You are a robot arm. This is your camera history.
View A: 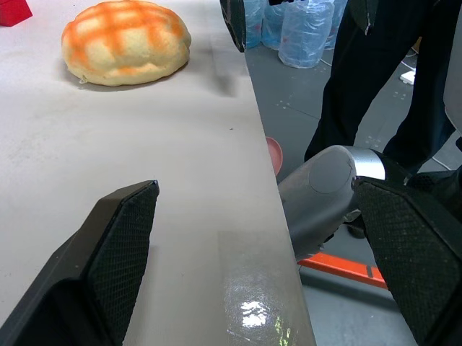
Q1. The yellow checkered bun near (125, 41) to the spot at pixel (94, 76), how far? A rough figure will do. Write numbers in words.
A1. Three centimetres

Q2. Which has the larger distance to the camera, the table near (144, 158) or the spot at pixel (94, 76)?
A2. The spot at pixel (94, 76)

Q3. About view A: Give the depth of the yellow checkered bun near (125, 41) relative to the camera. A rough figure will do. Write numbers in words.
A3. Nineteen centimetres

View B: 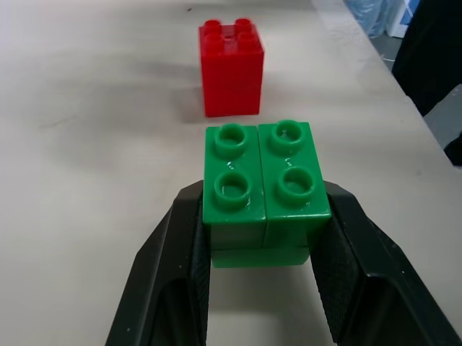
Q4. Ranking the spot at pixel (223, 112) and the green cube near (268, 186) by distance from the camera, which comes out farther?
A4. The spot at pixel (223, 112)

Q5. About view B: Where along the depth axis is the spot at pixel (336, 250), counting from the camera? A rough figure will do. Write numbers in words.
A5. Seven centimetres

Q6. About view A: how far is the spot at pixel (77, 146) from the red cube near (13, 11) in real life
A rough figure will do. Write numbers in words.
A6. Twenty centimetres

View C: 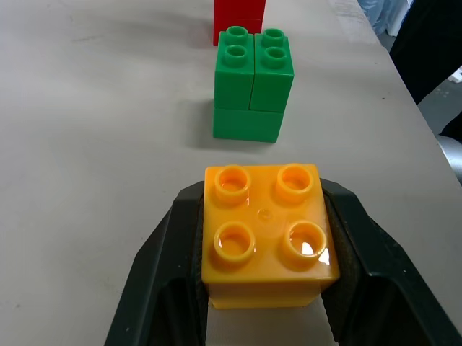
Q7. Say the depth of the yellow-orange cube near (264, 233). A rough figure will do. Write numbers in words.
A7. Seven centimetres

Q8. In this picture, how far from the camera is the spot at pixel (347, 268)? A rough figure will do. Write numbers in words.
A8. Six centimetres

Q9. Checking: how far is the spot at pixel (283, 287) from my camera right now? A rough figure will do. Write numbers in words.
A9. Seven centimetres

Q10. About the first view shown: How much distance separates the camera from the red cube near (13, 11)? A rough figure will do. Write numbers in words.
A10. Twenty-six centimetres

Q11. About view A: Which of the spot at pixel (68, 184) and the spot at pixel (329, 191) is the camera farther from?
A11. The spot at pixel (329, 191)

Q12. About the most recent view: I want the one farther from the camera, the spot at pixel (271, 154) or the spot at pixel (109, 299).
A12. The spot at pixel (271, 154)

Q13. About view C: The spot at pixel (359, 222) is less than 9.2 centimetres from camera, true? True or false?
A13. True

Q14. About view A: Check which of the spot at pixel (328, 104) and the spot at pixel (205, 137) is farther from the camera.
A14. The spot at pixel (328, 104)

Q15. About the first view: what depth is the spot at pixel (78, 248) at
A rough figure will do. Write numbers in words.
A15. Six centimetres

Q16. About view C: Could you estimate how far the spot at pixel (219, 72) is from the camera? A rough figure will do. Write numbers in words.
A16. Eleven centimetres

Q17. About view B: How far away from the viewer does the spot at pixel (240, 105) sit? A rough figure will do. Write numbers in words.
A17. Fifteen centimetres

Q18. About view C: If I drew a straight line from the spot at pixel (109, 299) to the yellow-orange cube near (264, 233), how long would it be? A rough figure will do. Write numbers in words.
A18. Five centimetres

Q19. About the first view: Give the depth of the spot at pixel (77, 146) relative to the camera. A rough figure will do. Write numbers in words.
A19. Sixteen centimetres

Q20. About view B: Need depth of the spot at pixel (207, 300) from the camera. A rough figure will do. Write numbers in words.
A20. Eight centimetres

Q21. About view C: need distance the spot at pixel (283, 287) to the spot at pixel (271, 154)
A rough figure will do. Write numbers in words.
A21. Seven centimetres

